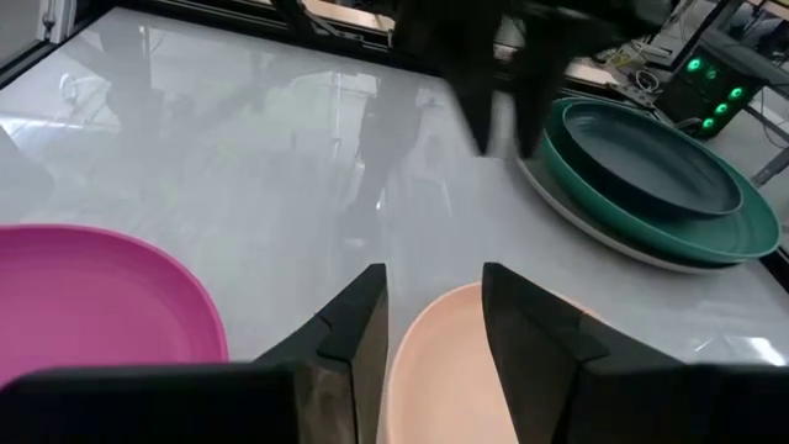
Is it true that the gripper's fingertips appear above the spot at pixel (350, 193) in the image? no
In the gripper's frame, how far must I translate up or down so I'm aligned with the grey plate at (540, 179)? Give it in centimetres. down by 4.0
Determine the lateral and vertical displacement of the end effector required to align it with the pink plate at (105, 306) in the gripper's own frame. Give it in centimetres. left by 17.0, then down by 6.5
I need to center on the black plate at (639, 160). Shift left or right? right
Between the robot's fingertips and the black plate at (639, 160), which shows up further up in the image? the black plate at (639, 160)
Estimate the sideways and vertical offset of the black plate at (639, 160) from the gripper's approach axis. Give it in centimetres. right by 26.1, then down by 3.4
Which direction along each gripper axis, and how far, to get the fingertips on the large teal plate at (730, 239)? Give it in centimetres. right by 30.6, then down by 8.9, then forward by 24.7
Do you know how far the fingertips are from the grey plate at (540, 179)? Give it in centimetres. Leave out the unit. 31.0
